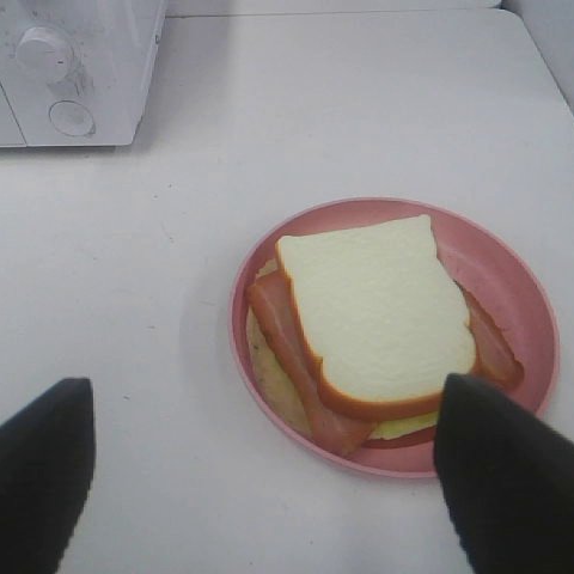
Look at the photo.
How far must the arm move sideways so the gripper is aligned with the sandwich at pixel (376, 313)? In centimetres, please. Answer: right by 7.2
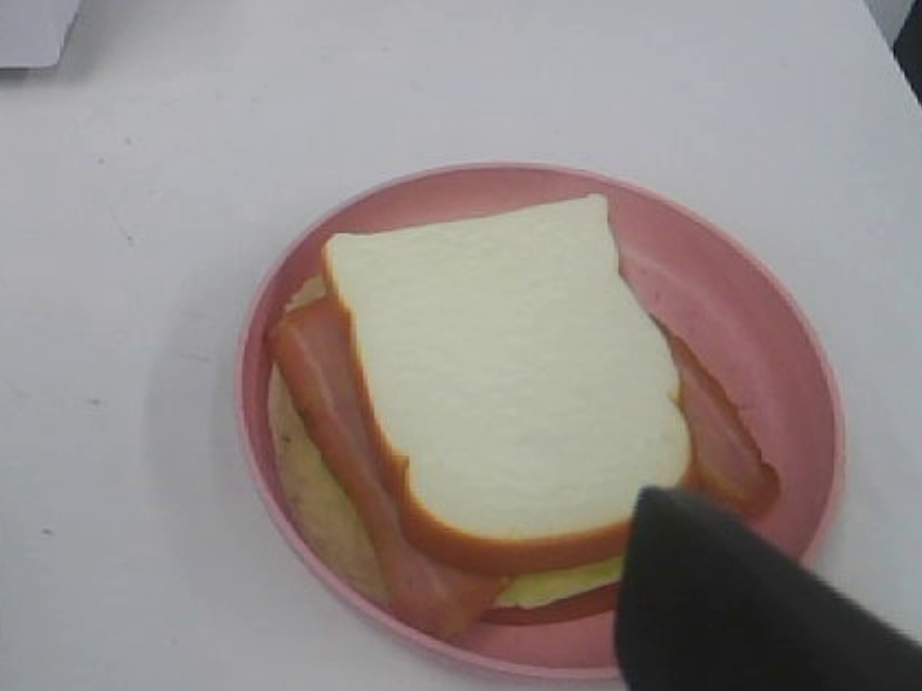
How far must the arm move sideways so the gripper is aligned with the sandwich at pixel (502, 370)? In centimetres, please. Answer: right by 7.1
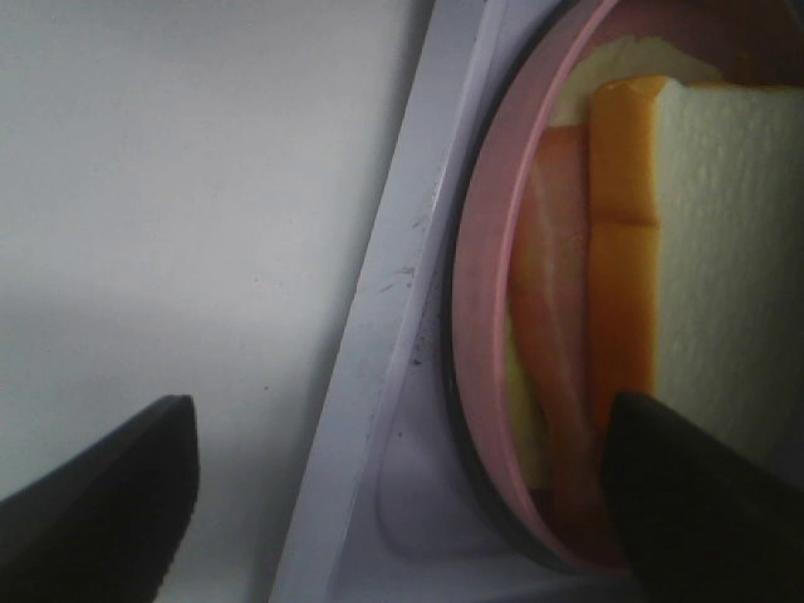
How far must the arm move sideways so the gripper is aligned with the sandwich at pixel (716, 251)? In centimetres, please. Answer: right by 10.1
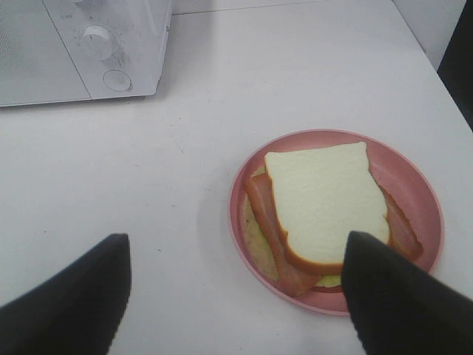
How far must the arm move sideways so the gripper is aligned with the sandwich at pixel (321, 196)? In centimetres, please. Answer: right by 8.8
